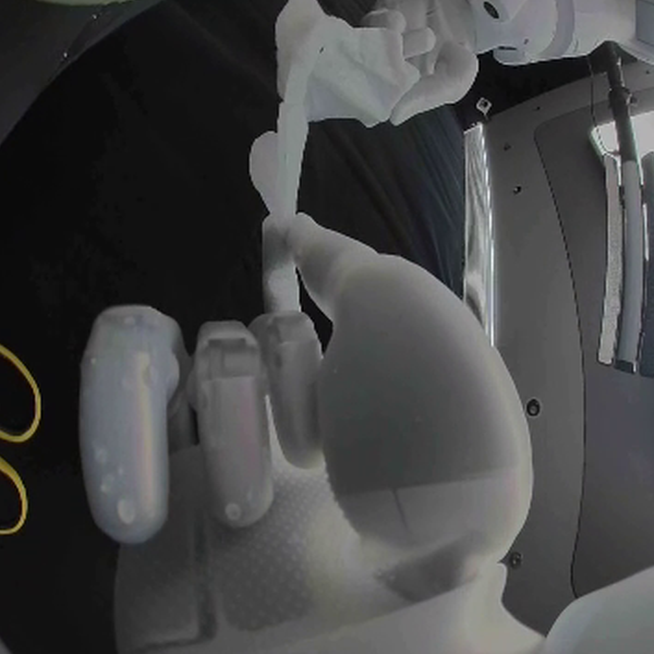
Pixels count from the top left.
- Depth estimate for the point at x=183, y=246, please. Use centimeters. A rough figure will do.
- 46 cm from the camera.
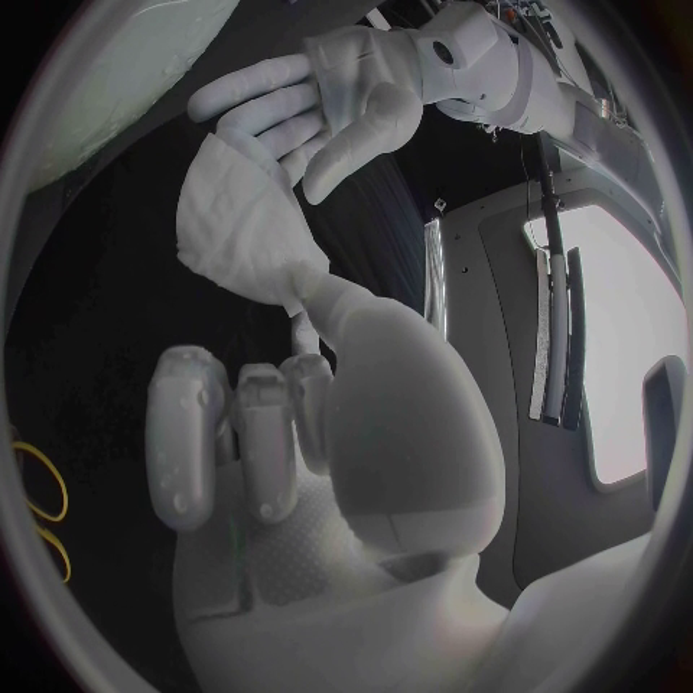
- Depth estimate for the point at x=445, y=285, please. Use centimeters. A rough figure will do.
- 185 cm from the camera.
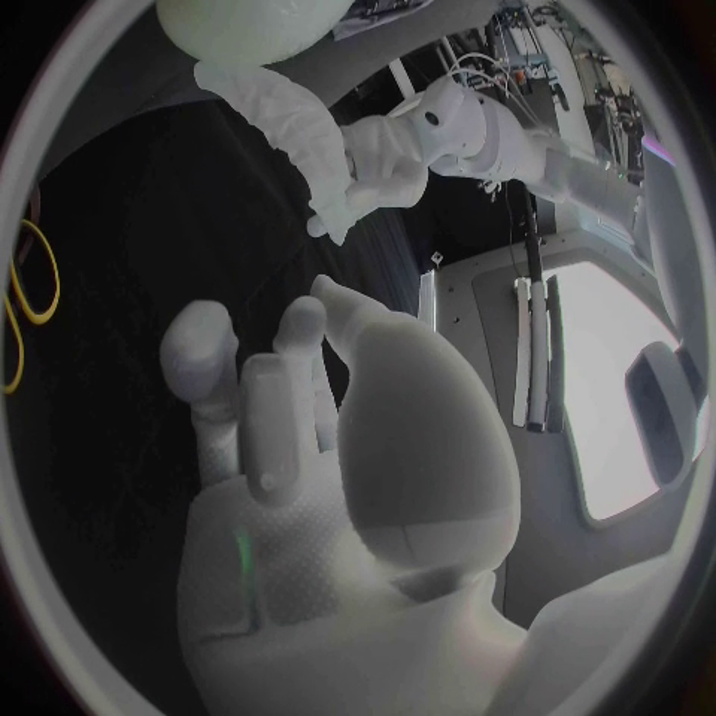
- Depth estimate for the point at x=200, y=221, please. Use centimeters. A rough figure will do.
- 42 cm from the camera.
